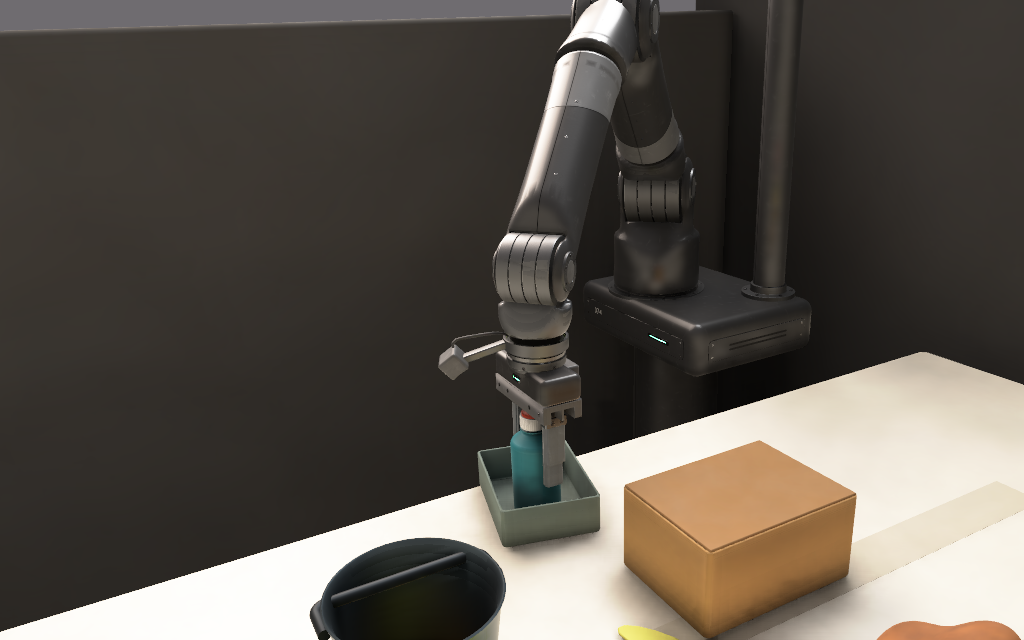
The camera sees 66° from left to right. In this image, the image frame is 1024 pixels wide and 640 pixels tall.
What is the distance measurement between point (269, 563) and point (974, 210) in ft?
3.93

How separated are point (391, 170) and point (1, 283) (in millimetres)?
643

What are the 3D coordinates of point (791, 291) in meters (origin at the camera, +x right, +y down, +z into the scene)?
(0.479, -0.049, 1.355)

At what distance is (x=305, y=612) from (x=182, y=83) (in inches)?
34.41

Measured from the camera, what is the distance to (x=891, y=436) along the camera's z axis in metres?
1.03

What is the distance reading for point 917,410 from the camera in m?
1.10

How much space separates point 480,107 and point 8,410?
3.102 ft

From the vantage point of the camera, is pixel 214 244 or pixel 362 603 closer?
pixel 362 603

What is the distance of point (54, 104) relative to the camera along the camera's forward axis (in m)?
1.17

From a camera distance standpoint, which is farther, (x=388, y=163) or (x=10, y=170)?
(x=388, y=163)

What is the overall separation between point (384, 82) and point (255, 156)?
25.9 cm

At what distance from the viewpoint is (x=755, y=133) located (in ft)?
5.57

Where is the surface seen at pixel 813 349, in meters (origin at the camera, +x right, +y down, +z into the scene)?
(0.635, 0.062, 1.664)

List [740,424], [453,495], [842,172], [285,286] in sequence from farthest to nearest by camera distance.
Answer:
[842,172], [285,286], [740,424], [453,495]

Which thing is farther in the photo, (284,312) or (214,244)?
(284,312)

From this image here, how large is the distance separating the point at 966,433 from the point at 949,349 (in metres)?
0.40

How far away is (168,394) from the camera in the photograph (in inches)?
53.61

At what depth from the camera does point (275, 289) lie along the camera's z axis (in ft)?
4.59

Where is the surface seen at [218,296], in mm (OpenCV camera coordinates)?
(-504, -40, 1356)

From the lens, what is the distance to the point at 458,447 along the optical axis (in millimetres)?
1665

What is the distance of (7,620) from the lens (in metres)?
1.34

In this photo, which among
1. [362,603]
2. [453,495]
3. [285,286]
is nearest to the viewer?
[362,603]

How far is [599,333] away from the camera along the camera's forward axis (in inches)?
69.09
